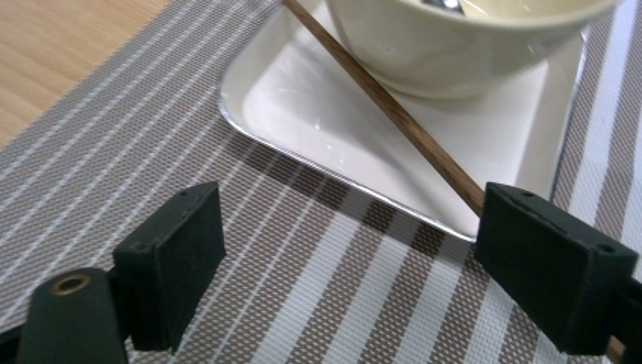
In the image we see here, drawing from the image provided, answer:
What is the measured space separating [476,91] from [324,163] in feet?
0.243

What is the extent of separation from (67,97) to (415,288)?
19.3 centimetres

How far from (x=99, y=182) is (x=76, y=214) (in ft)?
0.053

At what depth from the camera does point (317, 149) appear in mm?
156

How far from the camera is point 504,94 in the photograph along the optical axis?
173 mm

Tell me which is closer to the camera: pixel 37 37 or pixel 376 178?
pixel 376 178

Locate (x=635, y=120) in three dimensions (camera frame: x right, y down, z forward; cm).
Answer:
(16.5, -3.2, 17.1)

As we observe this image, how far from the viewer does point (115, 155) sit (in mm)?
154

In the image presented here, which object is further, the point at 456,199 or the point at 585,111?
the point at 585,111

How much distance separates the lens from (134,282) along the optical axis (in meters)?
0.064

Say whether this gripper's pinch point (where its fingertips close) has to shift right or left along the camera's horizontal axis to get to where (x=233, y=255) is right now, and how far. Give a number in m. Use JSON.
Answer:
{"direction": "left", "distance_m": 0.044}

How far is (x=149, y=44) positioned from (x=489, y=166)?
0.193 m

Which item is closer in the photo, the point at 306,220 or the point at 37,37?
the point at 306,220

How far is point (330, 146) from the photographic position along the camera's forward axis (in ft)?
0.516

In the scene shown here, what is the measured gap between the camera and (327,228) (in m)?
0.142

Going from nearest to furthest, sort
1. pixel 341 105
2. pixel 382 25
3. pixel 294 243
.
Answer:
pixel 382 25, pixel 294 243, pixel 341 105

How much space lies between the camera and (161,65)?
0.585 ft

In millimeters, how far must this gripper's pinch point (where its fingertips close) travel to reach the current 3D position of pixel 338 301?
44

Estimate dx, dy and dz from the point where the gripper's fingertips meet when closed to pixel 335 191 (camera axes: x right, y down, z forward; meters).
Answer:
(-0.002, -0.002, 0.037)

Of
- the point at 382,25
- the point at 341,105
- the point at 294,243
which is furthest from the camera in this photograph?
the point at 341,105

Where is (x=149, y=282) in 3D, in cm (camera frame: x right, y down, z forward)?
(-3.4, 2.0, 6.4)

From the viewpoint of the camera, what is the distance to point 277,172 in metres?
0.153

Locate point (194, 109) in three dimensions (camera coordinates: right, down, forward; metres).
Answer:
(-0.064, -0.036, 0.166)

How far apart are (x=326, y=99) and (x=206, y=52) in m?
0.074

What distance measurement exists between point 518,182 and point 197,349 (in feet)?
0.498

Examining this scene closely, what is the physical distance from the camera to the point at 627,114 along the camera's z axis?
173 millimetres

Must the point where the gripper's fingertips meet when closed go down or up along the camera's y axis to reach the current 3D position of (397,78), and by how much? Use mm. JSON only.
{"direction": "up", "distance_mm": 51}
